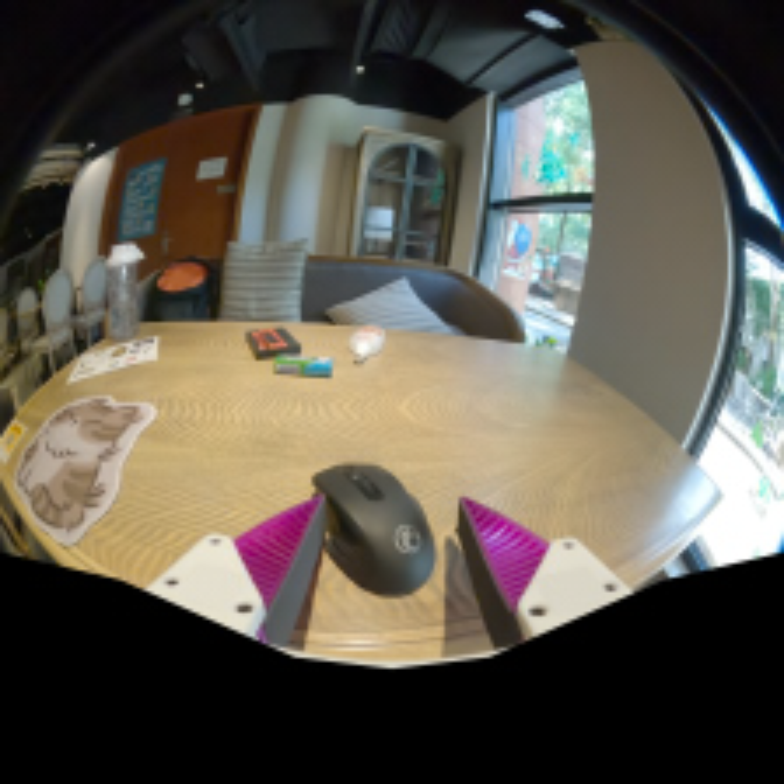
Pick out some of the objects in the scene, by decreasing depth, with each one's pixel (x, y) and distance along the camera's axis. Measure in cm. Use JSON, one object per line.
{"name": "glass door cabinet", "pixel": [404, 183], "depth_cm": 209.8}
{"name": "white printed paper", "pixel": [208, 169], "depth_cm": 190.6}
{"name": "dark leather sofa", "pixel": [463, 302], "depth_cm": 153.1}
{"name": "striped pillow", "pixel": [393, 306], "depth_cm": 138.3}
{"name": "striped pillow", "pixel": [260, 281], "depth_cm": 131.9}
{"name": "white small object", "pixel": [369, 341], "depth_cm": 54.5}
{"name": "black and red box", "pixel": [264, 341], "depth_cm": 50.2}
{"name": "black computer mouse", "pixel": [383, 540], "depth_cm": 16.8}
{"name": "white small object", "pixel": [211, 579], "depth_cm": 7.2}

